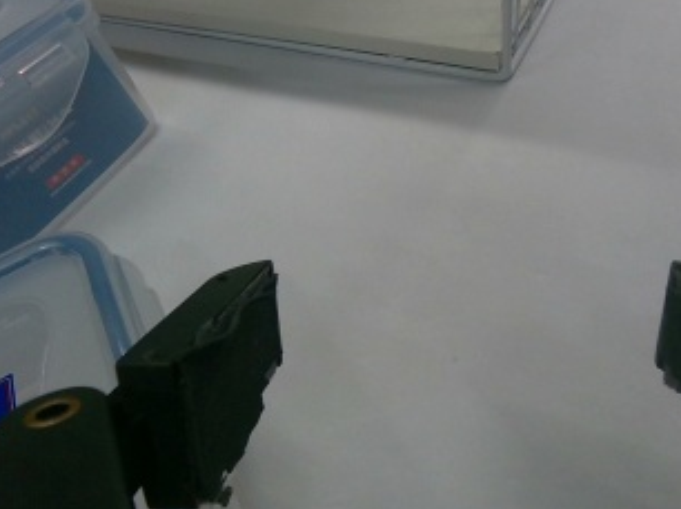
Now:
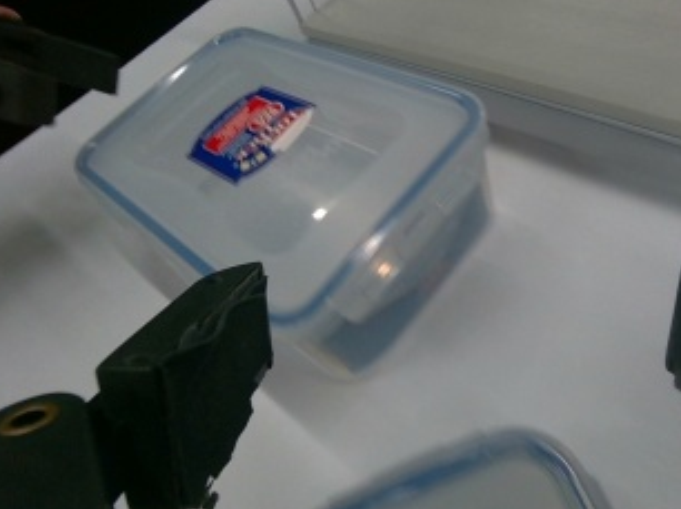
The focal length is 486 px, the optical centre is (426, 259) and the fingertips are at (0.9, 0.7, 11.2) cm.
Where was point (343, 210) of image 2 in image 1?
out of view
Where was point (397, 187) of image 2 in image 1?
out of view
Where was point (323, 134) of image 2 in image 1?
out of view
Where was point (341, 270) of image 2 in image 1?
out of view
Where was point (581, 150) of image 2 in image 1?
[243, 67]
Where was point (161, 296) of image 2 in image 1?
out of view
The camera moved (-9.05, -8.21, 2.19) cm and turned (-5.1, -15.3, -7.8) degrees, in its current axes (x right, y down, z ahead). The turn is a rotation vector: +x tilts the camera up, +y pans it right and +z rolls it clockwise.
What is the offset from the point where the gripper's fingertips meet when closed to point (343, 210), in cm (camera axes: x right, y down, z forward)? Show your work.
In image 1: out of view, so can't triangulate
Estimated depth ≈ 18.1 cm
Right of the camera = (x − centre x) × depth ÷ focal length = (343 − 426) × 18.1 ÷ 486 = -3.1 cm
Down from the camera = (y − centre y) × depth ÷ focal length = (210 − 259) × 18.1 ÷ 486 = -1.8 cm
From the fingertips = (right, down, depth) − fingertips = (-3.1, -1.8, 18.1) − (0.9, 0.7, 11.2) = (-4.0, -2.5, 6.9) cm
Between the fingers? no
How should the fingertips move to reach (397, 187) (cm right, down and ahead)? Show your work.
In image 1: out of view, so can't triangulate
Estimated depth ≈ 18.0 cm
Right of the camera = (x − centre x) × depth ÷ focal length = (397 − 426) × 18.0 ÷ 486 = -1.1 cm
Down from the camera = (y − centre y) × depth ÷ focal length = (187 − 259) × 18.0 ÷ 486 = -2.7 cm
From the fingertips = (right, down, depth) − fingertips = (-1.1, -2.7, 18.0) − (0.9, 0.7, 11.2) = (-2.0, -3.4, 6.8) cm
Between the fingers? no
